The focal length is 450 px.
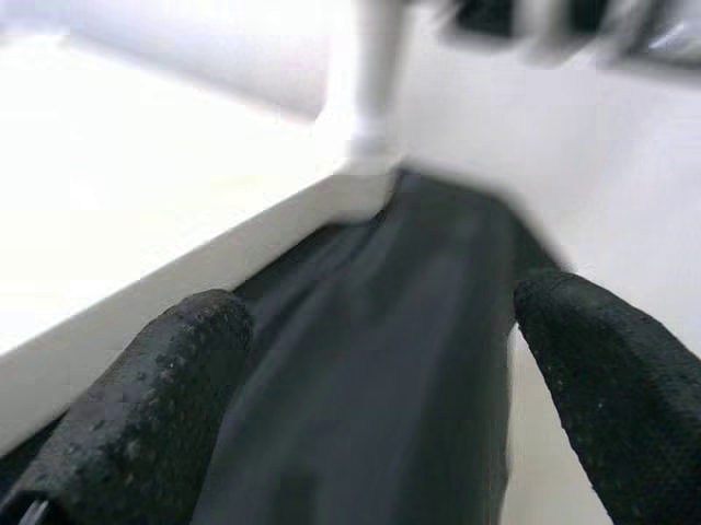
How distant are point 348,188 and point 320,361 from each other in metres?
0.10

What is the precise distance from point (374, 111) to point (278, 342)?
0.454ft

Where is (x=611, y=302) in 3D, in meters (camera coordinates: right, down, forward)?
(0.048, 0.007, 0.081)

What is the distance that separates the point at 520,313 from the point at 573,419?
25 millimetres

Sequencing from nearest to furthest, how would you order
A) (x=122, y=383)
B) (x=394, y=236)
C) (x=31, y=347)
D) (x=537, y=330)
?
1. (x=122, y=383)
2. (x=537, y=330)
3. (x=31, y=347)
4. (x=394, y=236)

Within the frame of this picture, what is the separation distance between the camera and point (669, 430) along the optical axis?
0.06m

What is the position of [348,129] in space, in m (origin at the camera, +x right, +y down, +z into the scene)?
(-0.002, -0.076, 0.250)

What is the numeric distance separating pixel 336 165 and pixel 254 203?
60 mm

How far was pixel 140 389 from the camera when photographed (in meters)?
0.06

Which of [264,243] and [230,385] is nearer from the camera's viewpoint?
[230,385]

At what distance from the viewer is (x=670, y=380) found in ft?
0.21

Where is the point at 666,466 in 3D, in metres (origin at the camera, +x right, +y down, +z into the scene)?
(0.043, 0.028, 0.061)

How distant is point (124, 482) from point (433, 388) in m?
0.14

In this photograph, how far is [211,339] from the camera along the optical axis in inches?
3.10

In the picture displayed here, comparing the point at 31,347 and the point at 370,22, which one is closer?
the point at 31,347

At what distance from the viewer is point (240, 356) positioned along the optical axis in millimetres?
96

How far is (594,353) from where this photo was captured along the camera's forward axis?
7.5cm

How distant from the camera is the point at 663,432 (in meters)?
0.06

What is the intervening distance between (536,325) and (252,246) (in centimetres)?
14.5

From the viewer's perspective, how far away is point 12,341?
0.424 ft

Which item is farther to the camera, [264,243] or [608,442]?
[264,243]

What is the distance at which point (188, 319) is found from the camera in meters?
0.08

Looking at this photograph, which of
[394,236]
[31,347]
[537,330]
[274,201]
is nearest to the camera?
[537,330]
